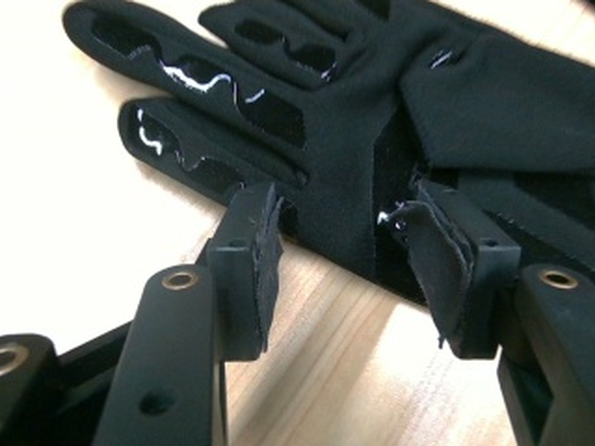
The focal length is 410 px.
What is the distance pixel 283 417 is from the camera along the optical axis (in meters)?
0.101

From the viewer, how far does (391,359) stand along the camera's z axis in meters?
0.110

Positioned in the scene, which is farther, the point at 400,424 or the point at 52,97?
the point at 52,97

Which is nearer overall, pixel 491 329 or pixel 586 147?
pixel 491 329

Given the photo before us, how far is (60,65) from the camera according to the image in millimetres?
132

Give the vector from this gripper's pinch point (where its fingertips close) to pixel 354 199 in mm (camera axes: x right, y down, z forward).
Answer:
(0, -9, 1)

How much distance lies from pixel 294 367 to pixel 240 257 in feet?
0.151

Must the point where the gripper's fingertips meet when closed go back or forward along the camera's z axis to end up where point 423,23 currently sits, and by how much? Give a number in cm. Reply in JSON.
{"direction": "forward", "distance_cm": 2.7}

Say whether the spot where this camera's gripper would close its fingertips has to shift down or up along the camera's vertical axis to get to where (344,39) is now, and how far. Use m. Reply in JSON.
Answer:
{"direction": "up", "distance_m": 0.065}

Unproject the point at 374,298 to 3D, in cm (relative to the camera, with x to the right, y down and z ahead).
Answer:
(2.0, 2.0, 10.5)

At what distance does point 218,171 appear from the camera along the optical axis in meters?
0.109

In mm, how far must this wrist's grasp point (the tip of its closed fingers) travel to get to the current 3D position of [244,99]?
50

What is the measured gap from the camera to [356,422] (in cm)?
10.3

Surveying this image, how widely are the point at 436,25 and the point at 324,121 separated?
59mm

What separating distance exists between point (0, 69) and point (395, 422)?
0.156m

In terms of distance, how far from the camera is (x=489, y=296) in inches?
2.90

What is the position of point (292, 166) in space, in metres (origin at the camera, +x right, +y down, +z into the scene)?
(-0.001, -0.016, 0.115)

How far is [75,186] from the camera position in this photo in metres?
0.120

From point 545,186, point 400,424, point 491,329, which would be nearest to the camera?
point 491,329

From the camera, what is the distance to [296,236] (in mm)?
106

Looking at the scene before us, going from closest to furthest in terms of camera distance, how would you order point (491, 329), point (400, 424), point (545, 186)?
point (491, 329) → point (400, 424) → point (545, 186)

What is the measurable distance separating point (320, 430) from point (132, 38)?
0.120 metres

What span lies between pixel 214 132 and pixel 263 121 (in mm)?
14

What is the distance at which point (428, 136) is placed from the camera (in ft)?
0.403

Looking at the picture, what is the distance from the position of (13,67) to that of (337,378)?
13.6 cm

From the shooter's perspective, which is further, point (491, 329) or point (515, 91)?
point (515, 91)

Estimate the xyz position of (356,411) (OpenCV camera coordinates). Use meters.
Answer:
(0.015, 0.049, 0.103)
